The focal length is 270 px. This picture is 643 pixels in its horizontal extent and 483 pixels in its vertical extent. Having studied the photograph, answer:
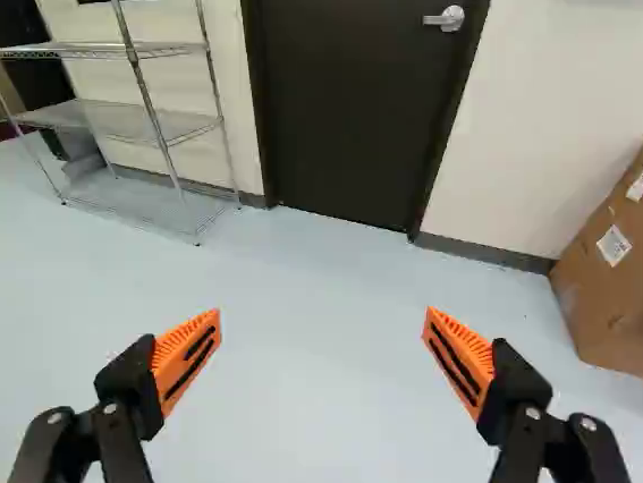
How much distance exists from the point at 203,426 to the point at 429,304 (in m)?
0.992

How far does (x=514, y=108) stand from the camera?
106.6 cm

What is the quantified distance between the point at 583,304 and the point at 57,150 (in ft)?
11.024

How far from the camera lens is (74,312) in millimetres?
1121

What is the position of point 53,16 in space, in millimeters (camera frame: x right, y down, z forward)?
(-1509, -1271, 1470)

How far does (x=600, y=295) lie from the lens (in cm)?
97.7

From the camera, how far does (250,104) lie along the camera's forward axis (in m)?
1.421

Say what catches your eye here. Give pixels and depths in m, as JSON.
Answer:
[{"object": "closed dark windowed door", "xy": [339, 107], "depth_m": 1.349}]

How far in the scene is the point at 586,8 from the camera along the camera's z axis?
84.6cm

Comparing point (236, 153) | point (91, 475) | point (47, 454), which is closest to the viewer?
point (47, 454)

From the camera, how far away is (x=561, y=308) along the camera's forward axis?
3.900 ft

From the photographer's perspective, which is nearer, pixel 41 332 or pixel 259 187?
pixel 41 332

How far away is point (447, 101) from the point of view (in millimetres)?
1160

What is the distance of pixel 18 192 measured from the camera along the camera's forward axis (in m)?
1.861

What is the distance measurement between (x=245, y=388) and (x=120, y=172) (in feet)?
6.491

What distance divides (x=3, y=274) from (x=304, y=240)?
4.961 ft

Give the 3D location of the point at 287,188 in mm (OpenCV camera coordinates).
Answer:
(-221, -332, 1736)

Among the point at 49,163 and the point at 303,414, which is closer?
the point at 303,414
